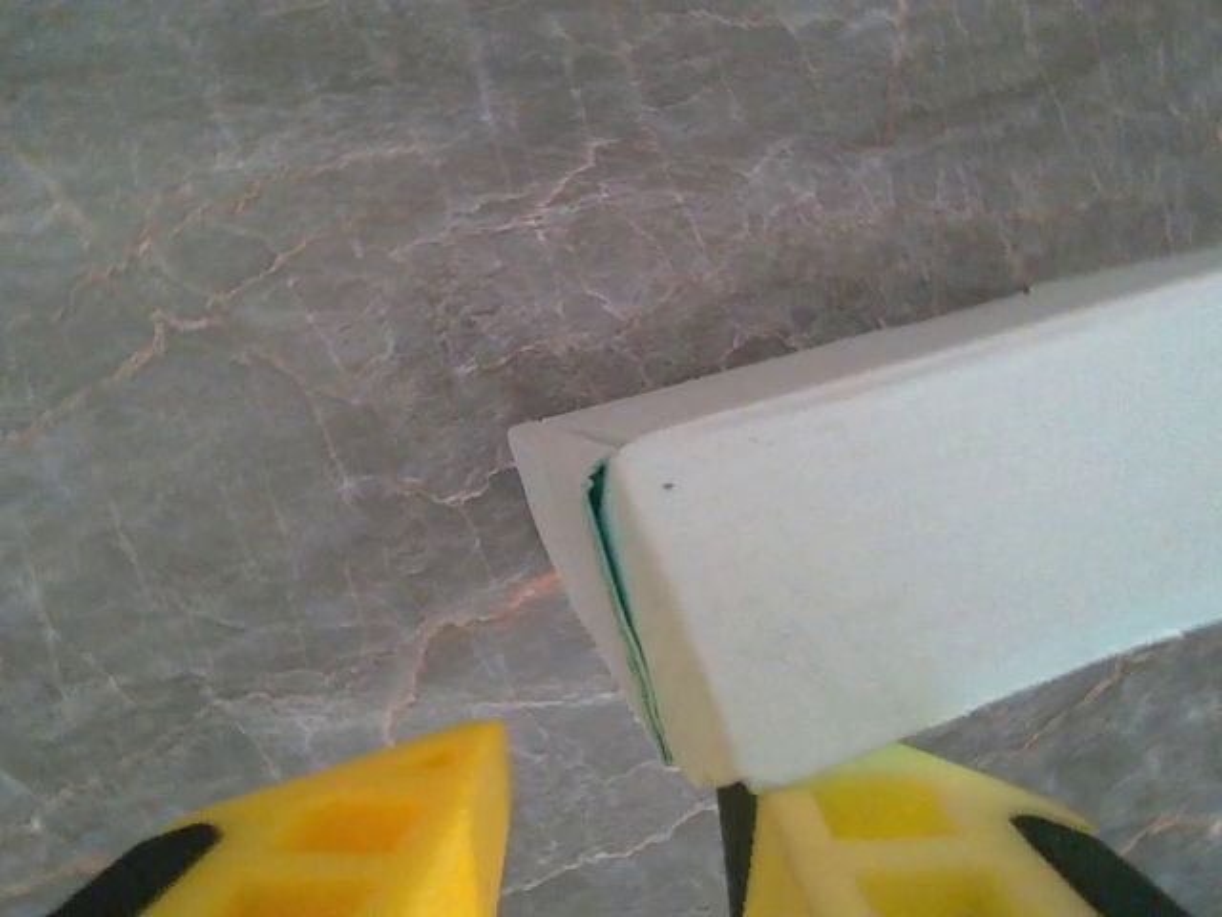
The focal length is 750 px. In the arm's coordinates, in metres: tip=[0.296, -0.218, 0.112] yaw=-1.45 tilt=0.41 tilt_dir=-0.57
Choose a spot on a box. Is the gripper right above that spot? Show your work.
Box: pixel (917, 575)
Going straight down, the gripper lands at: (509, 545)
Error right in the image: about 0.026 m
Error up in the image: about 0.025 m (as if seen from straight overhead; perspective puts the point's pixel below the landing spot)
Image right, in the arm's axes = (cos(yaw), sin(yaw)) = (cos(-1.45), sin(-1.45)) = (0.121, -0.993)
Image up, in the arm's axes = (-sin(yaw), cos(yaw)) = (0.993, 0.121)
Move = error right * image right + error up * image up = 0.026 * (0.121, -0.993) + 0.025 * (0.993, 0.121) = (0.028, -0.023) m
New position = tip + move = (0.296, -0.218) + (0.028, -0.023) = (0.324, -0.241) m
Distance to move = sqrt(0.028^2 + (-0.023)^2) = 0.036 m
Lined up (within 0.02 m)? 0.036 >= 0.02, so no
